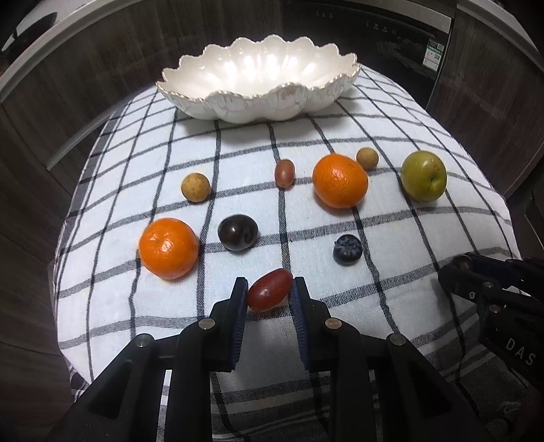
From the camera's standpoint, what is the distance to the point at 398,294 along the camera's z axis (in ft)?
0.436

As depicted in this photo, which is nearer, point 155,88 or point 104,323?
point 104,323

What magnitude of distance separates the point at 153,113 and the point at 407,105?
16.68 inches

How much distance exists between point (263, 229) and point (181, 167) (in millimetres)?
120

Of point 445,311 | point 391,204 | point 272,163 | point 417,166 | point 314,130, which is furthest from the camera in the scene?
point 314,130

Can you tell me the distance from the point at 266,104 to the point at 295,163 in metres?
0.067

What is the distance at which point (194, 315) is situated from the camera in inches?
5.21

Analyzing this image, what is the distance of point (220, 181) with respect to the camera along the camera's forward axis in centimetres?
20.0

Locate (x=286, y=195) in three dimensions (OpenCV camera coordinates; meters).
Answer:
(0.013, -0.022, 0.186)

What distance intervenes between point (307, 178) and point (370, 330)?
140 millimetres

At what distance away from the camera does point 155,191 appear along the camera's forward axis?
19.8 centimetres

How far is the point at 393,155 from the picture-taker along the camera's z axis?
21.0 centimetres

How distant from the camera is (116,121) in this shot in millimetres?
291

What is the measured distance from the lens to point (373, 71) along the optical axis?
34.9 cm

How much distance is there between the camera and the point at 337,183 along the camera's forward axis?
0.151 meters

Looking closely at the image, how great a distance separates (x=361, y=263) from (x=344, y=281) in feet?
0.065

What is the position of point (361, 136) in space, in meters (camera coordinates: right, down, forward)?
(0.108, -0.103, 0.229)

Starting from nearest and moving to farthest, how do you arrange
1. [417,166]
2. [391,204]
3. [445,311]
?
[445,311] → [417,166] → [391,204]

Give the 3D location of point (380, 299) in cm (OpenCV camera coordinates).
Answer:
(7.8, 5.5, 13.3)

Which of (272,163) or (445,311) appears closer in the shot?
(445,311)

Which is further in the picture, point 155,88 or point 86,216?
point 155,88

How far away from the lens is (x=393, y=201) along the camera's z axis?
177mm

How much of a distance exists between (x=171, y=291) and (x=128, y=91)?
69.8 centimetres
